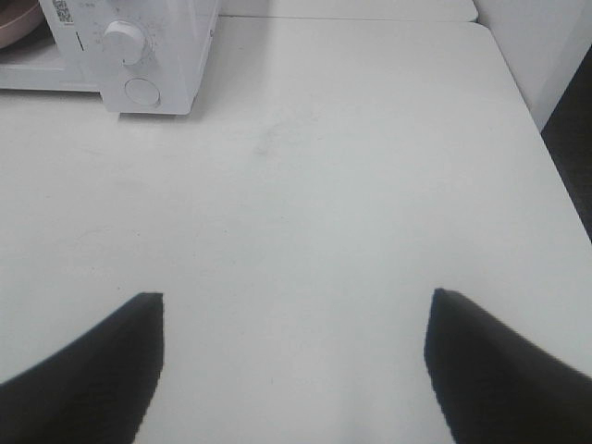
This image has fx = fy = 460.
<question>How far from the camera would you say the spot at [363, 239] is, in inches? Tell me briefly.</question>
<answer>The spot at [363, 239] sits about 16.7 inches away.</answer>
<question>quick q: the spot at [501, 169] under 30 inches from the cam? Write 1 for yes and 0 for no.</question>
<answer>1</answer>
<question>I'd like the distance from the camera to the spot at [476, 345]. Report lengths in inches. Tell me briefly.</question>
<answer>Looks like 3.7 inches.</answer>
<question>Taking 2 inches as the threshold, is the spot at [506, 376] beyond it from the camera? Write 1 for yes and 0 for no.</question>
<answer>1</answer>
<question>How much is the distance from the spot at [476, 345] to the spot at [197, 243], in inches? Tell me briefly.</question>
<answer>13.6 inches</answer>
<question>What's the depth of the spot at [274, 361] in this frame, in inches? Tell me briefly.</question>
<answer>Somewhere near 13.7 inches.</answer>
